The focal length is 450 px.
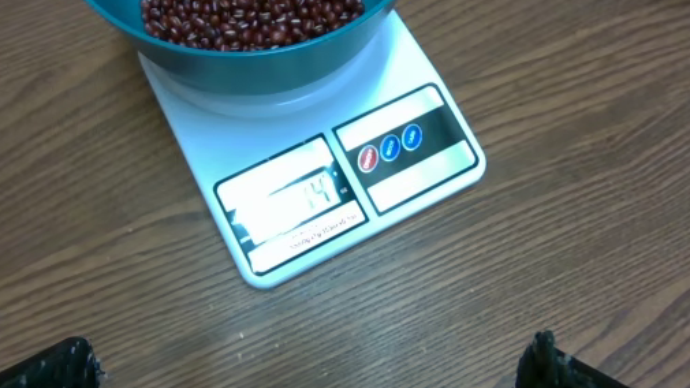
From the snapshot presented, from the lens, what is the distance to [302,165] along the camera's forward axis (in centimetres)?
24.4

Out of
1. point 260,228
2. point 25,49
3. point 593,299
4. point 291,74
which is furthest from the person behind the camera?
point 25,49

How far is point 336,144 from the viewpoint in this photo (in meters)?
0.249

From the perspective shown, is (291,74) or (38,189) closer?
(291,74)

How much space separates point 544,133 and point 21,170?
32.0 centimetres

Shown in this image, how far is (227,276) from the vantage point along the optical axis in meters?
0.242

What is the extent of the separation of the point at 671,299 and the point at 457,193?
0.132m

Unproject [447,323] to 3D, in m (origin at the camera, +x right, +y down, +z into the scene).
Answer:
(0.055, 0.071, 0.244)

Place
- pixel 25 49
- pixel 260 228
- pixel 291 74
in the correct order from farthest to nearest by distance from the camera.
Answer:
pixel 25 49 → pixel 260 228 → pixel 291 74

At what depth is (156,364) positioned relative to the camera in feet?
0.738

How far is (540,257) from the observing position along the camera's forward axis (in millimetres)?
260

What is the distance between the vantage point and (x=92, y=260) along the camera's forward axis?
0.239 metres

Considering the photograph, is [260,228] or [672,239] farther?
[672,239]

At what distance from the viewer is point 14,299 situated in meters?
0.229

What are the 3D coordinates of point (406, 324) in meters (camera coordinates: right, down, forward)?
(0.033, 0.071, 0.242)

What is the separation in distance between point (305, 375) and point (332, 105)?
148mm

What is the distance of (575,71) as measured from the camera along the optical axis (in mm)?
301

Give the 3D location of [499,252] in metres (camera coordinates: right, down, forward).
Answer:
(0.088, 0.033, 0.259)

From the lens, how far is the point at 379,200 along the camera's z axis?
0.246 m

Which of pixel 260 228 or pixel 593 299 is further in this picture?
pixel 593 299

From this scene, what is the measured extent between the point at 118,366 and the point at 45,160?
131 millimetres

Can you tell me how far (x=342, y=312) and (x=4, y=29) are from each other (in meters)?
0.287

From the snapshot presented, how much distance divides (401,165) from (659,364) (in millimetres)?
175
